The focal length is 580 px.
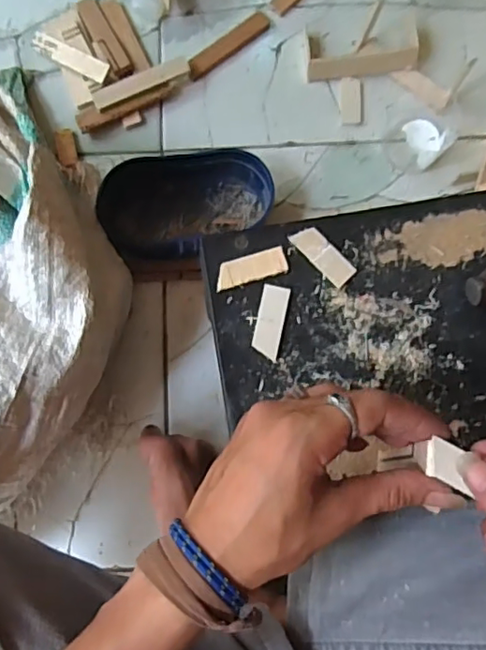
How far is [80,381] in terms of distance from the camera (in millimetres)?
443

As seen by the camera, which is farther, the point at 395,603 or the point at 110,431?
the point at 110,431

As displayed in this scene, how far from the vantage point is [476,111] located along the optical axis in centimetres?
59.4

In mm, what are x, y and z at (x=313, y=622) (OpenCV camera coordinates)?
(49, 210, 391)

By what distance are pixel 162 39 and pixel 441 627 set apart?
1.903ft

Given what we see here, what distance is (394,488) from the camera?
0.961ft

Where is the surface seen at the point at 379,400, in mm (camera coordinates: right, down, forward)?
(65, 38, 283)

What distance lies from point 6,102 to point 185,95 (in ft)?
0.675

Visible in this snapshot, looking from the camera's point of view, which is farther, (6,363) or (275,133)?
(275,133)

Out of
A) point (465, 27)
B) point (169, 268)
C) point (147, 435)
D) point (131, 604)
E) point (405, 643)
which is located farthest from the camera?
point (465, 27)

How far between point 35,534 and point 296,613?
239mm

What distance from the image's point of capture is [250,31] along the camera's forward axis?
0.614 m

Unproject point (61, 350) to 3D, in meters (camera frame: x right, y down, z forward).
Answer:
(-0.135, 0.020, 0.421)

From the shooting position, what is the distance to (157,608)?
0.263 meters

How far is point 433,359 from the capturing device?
414mm

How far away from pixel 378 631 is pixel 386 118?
1.515 feet

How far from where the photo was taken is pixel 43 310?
16.84 inches

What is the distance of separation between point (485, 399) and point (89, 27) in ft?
1.669

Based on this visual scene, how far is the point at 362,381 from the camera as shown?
0.410 meters

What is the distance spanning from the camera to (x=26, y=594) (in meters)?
0.298

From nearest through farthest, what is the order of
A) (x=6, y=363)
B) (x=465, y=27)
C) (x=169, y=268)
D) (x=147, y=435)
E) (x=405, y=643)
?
(x=405, y=643), (x=6, y=363), (x=147, y=435), (x=169, y=268), (x=465, y=27)

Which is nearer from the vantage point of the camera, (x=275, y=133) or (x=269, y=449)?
(x=269, y=449)

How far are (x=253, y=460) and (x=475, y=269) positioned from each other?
240mm
